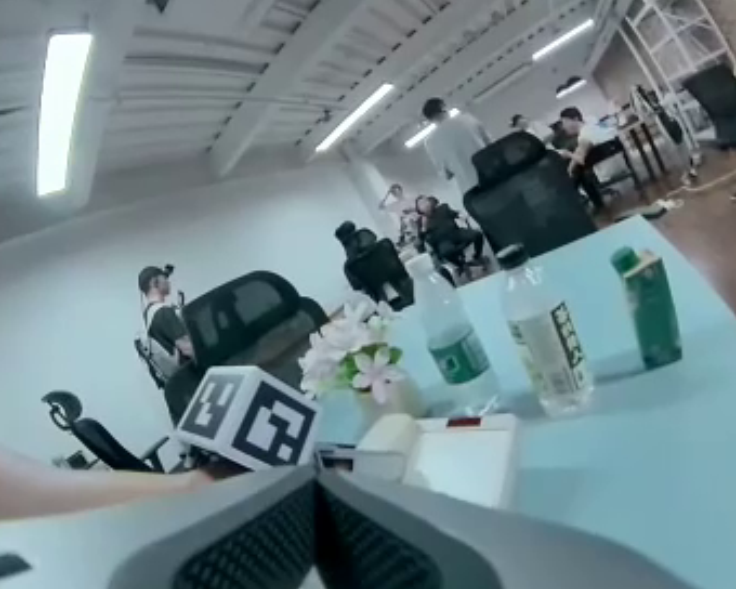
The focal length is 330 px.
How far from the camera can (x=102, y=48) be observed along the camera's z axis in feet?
3.836

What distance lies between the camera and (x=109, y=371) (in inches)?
82.12

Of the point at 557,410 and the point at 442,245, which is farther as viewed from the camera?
the point at 442,245

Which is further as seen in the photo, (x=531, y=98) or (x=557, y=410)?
(x=531, y=98)

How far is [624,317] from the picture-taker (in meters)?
0.422

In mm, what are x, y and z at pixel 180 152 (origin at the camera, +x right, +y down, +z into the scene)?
(-1960, -1548, 3001)

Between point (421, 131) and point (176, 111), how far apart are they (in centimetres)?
368.1

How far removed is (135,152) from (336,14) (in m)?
2.205

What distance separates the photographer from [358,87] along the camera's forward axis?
4.006 metres

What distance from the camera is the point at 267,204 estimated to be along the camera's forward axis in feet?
12.225

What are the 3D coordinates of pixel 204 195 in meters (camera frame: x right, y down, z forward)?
(-1.728, -1.077, 3.165)

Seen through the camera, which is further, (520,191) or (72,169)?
(72,169)

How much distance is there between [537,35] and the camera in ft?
13.659

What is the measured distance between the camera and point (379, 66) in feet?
12.440

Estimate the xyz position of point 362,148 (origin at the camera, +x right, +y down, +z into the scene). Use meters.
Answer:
(-0.047, -2.335, 5.019)

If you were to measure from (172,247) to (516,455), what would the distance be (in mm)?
3252

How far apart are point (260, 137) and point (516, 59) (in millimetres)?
4145

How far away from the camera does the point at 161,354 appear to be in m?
1.776

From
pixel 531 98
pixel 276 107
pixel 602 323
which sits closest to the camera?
pixel 602 323

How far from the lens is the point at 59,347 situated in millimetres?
1861

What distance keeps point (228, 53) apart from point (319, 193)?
2.328m

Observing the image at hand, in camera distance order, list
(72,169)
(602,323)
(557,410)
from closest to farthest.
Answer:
1. (557,410)
2. (602,323)
3. (72,169)

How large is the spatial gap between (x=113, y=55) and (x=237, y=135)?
1857mm
